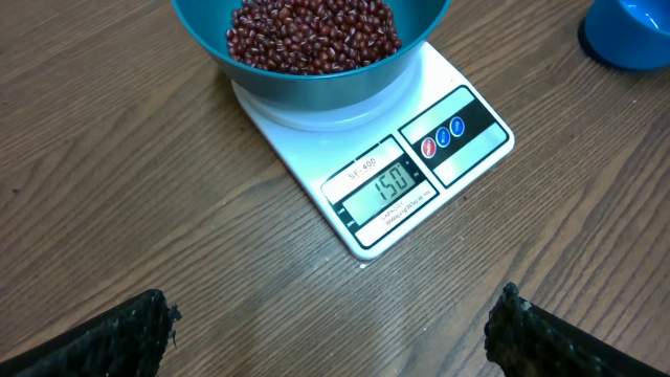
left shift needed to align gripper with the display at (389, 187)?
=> no
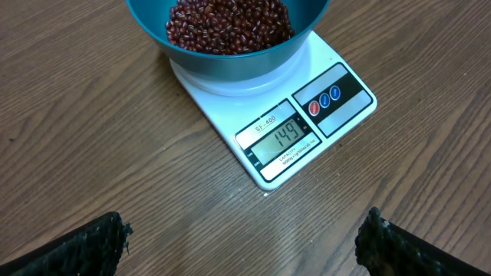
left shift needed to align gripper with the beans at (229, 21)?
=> yes
